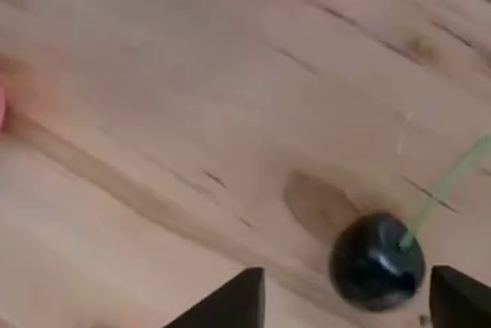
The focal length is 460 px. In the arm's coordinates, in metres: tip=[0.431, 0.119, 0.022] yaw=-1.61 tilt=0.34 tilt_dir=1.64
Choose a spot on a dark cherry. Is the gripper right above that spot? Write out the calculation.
Dark cherry: pixel (378, 263)
Going straight down, the gripper lands at: (365, 261)
Gap right in the picture ≈ 0.003 m
Gap up in the picture ≈ 0.000 m
Picture right, in the arm's axes = (cos(yaw), sin(yaw)) = (cos(-1.61), sin(-1.61)) = (-0.039, -0.999)
Picture up, in the arm's axes = (-sin(yaw), cos(yaw)) = (0.999, -0.039)
Move = gap right × picture right + gap up × picture up = 0.003 × (-0.039, -0.999) + 0.000 × (0.999, -0.039) = (0.000, -0.003) m
Goal = tip + move = (0.431, 0.119) + (0.000, -0.003) = (0.431, 0.116) m
Distance to move = √(0.000² + (-0.003)²) = 0.003 m
Lined up (within 0.02 m)? 0.003 < 0.02, so yes
